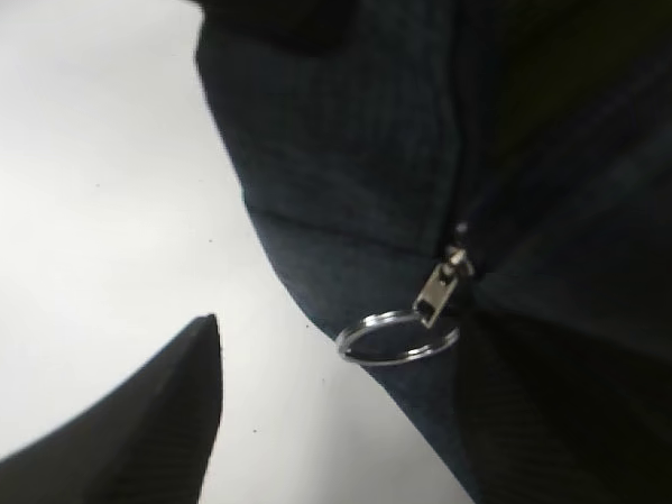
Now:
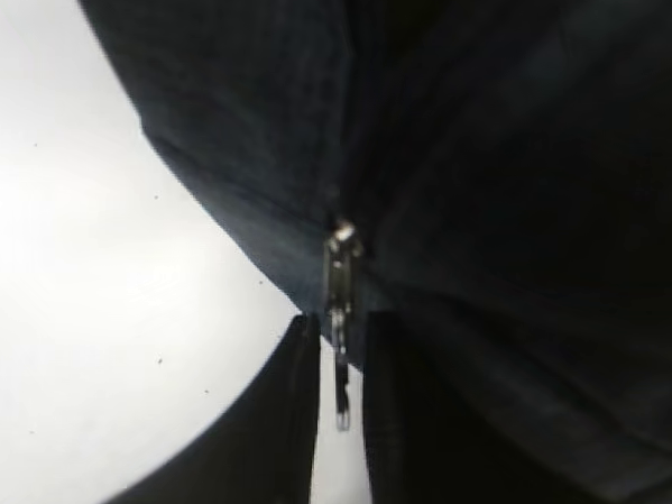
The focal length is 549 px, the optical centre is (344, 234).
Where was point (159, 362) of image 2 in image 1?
hidden
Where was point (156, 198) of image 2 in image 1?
[194, 247]
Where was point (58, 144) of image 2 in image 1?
[104, 192]
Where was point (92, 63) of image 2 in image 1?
[137, 117]
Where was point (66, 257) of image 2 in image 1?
[108, 302]
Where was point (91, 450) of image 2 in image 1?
hidden
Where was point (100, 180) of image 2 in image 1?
[142, 228]
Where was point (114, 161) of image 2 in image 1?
[156, 210]
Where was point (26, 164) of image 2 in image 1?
[72, 211]
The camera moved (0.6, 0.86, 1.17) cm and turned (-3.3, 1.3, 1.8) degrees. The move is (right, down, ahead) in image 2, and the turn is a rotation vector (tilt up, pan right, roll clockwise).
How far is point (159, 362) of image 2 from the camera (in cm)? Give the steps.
Match in image 1: hidden, so can't triangulate
Depth ~ 18.5 cm
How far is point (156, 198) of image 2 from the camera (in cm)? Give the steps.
Match in image 1: (194, 247)
Lens distortion: small
Without the rotation = (194, 247) rotated by (3.3, -1.3, -1.8) degrees = (181, 220)
Disparity in x = 181 - 156 = 25 px
Pixels from centre = 181 - 344 = -163 px
Depth = (focal length * move right - pixels from centre * move ahead) / disparity = (549 * 0.6 - (-163) * 1.17) / 25 = (329.4 - (-190.71)) / 25 = 520.11 / 25 = 20.8 cm
